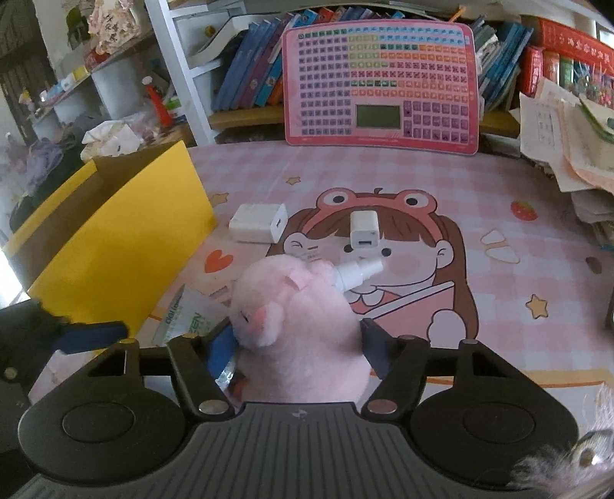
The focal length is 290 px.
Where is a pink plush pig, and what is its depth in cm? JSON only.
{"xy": [296, 326], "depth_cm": 11.2}
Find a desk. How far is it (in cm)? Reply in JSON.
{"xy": [499, 307], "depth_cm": 19.6}
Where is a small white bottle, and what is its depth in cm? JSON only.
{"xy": [359, 273], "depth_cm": 22.6}
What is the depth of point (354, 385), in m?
0.119
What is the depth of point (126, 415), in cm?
4.7
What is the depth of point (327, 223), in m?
0.311
